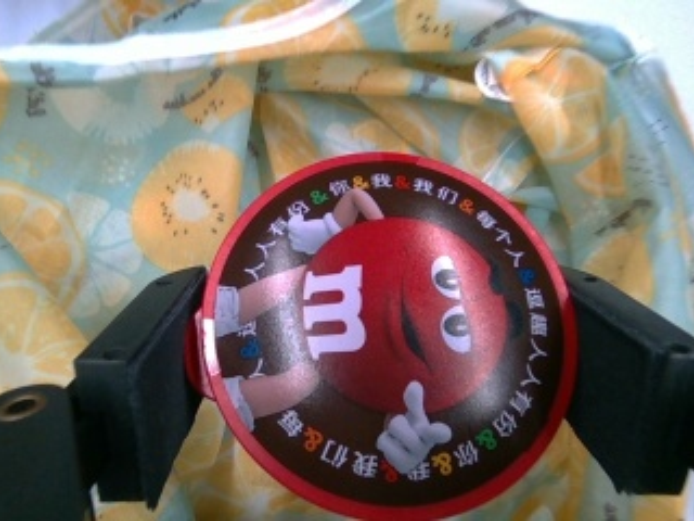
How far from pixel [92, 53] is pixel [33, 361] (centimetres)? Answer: 9.0
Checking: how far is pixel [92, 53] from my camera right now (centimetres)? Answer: 13.6
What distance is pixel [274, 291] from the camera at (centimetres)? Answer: 8.1
